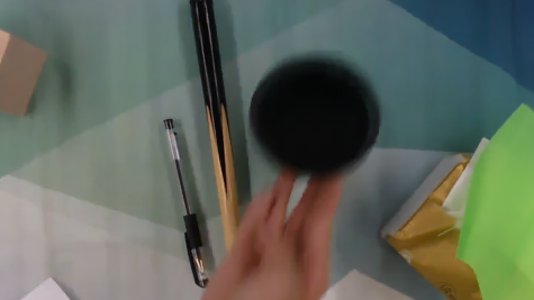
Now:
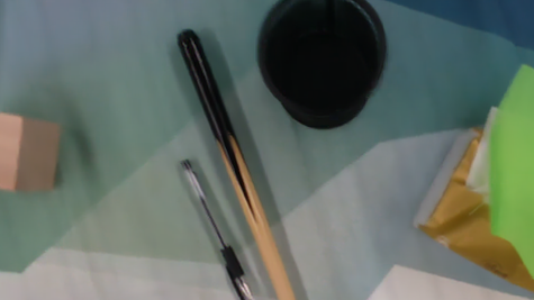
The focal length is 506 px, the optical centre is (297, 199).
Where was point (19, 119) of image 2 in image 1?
[7, 36]
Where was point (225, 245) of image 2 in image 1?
[189, 212]
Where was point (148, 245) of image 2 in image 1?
[111, 196]
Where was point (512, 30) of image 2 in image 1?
[516, 68]
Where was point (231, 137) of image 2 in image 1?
[221, 106]
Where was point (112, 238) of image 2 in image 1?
[75, 181]
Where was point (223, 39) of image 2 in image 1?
[234, 6]
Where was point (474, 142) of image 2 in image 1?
[460, 167]
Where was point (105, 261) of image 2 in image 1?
[61, 202]
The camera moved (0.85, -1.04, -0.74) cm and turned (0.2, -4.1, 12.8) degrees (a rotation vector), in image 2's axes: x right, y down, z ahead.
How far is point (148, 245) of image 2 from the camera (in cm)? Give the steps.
Match in image 1: (111, 196)
Lens distortion: small
Corrected for the turn = (111, 196) rotated by (-0.2, 4.1, -12.8) degrees = (155, 234)
Shift in y = 234 - 245 = -11 px
Pixels from centre = 234 - 199 = 35 px
Depth = (focal length · move down - pixels from centre · move ahead) / shift = (506 · (-1.04) - 35 · (-0.74)) / (-11) = (-526.24 - (-25.9)) / (-11) = -500.34 / (-11) = 45.5 cm
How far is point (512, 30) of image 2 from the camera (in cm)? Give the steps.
Match in image 1: (516, 68)
Lens distortion: small
Corrected for the turn = (516, 68) rotated by (-0.2, 4.1, -12.8) degrees = (524, 15)
Shift in y = 15 - 30 = -15 px
Pixels from centre = 15 - 199 = -184 px
Depth = (focal length · move down - pixels from centre · move ahead) / shift = (506 · (-1.04) - (-184) · (-0.74)) / (-15) = (-526.24 - 136.16) / (-15) = -662.4 / (-15) = 44.2 cm
